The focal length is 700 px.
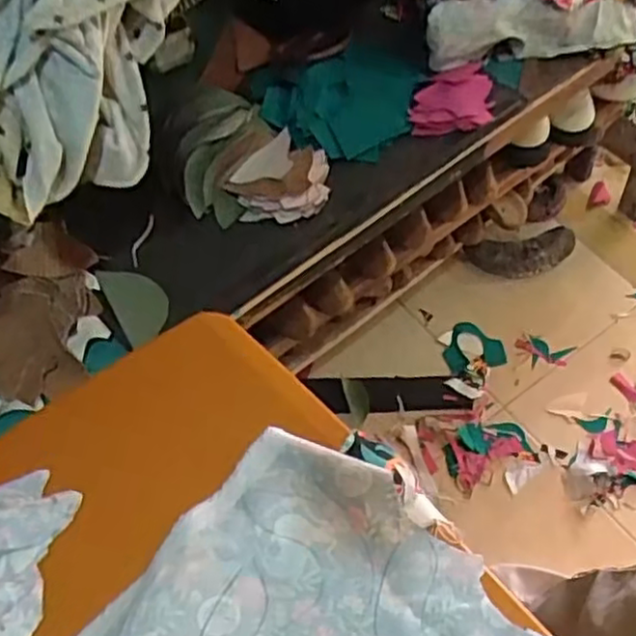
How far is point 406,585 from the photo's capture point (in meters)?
0.454

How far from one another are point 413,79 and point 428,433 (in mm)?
631

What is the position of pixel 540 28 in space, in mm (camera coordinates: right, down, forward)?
(264, -328, 844)

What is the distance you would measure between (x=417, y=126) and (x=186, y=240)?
0.286 m

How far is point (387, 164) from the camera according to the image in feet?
2.664

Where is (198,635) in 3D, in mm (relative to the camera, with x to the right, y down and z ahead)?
(-78, 211, 449)

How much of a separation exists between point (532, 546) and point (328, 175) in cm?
72.2

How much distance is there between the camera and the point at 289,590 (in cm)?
46.7

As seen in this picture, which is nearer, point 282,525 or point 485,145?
point 282,525

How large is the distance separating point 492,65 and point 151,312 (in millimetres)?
499

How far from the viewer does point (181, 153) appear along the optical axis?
0.787 meters

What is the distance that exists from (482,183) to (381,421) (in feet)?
1.581

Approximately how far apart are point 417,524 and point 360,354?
85.9 centimetres

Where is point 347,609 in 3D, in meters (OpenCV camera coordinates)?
(0.021, 0.200, 0.454)

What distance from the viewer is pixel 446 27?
83.2 centimetres

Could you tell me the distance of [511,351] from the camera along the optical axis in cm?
132.0

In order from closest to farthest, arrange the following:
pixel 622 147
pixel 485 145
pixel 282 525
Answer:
1. pixel 282 525
2. pixel 485 145
3. pixel 622 147

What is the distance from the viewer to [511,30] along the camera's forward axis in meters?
0.841

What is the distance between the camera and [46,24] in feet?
1.635

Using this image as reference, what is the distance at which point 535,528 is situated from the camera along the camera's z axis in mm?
1129

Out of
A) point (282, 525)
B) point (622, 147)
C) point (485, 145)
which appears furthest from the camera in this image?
point (622, 147)

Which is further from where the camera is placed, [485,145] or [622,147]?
[622,147]
